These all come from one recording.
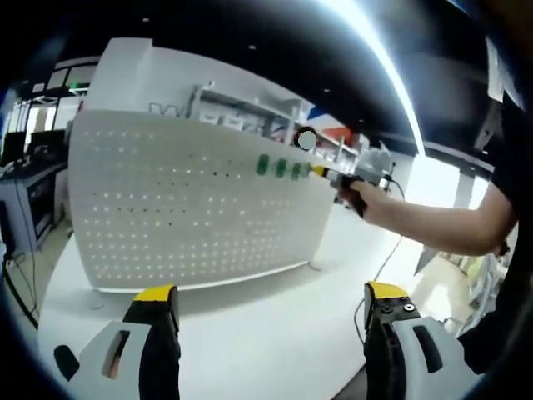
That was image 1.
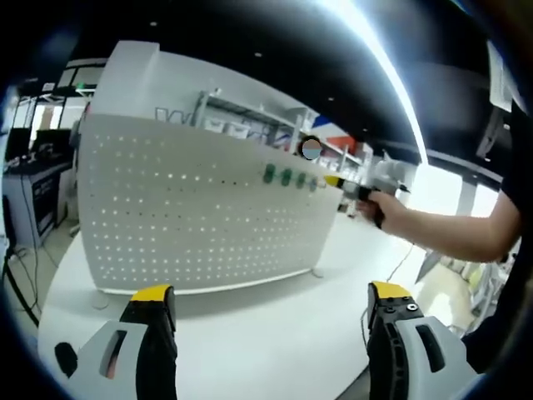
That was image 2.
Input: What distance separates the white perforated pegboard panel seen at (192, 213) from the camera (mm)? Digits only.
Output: 317
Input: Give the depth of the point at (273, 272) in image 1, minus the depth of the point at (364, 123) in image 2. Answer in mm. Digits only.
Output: -2890
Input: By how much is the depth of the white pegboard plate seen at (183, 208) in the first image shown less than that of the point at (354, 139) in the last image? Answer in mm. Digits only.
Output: 4191
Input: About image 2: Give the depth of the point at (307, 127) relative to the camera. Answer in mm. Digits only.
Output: 2990
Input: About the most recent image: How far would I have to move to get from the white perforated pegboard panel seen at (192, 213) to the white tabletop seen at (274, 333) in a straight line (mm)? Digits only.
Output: 311
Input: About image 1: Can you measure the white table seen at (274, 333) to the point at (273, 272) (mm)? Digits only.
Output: 228
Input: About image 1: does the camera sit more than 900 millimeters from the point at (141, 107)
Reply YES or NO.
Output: YES
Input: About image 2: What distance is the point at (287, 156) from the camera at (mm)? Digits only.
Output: 398
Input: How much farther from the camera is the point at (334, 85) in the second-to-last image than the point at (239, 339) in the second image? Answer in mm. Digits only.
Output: 2277
